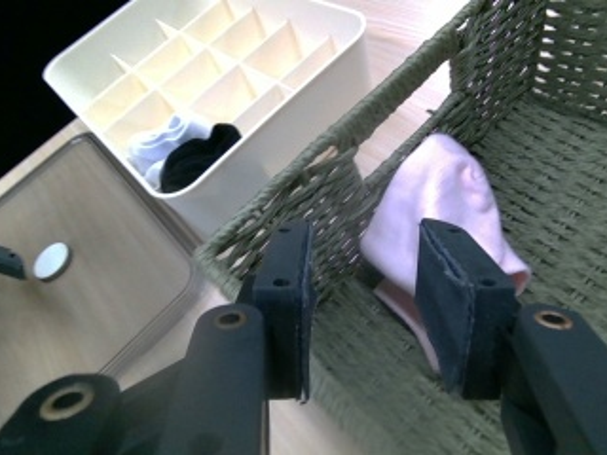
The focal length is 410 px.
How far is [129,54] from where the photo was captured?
46.0 cm

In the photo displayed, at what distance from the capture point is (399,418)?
0.716 feet

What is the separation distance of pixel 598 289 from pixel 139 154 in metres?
0.312

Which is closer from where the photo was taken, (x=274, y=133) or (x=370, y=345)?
(x=370, y=345)

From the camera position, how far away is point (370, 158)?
12.77 inches

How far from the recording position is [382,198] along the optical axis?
235 millimetres

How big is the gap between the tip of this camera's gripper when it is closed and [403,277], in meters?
0.112

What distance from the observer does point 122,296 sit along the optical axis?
33.6cm

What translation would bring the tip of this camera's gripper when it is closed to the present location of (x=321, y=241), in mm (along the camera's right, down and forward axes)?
(-6, 2, 113)

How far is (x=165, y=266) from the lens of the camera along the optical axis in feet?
1.104

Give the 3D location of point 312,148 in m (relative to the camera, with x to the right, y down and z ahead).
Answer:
(0.004, -0.035, 0.184)

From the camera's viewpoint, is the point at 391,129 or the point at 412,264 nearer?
the point at 412,264

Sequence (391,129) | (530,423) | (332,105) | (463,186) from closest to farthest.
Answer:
1. (530,423)
2. (463,186)
3. (332,105)
4. (391,129)

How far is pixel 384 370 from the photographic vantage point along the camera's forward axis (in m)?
0.233

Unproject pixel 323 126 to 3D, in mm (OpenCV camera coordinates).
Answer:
(16, -77, 312)

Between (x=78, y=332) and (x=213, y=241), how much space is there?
0.224m

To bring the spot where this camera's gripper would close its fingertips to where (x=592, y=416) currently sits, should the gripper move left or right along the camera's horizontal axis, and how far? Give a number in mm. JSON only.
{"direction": "right", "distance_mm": 19}

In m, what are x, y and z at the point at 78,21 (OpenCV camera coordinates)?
(-0.533, -0.490, 1.007)

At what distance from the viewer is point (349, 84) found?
0.306 m

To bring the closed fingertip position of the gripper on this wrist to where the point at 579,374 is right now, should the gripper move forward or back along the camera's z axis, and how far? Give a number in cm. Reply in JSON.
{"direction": "back", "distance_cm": 5.8}

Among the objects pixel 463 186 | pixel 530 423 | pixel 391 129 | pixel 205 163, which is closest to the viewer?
pixel 530 423

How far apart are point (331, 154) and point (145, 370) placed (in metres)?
0.208

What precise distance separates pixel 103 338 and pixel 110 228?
107 millimetres

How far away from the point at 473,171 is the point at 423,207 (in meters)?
0.036

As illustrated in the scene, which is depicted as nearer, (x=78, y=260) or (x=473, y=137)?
(x=473, y=137)

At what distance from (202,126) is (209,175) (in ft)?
0.202

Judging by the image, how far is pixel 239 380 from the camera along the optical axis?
0.183ft
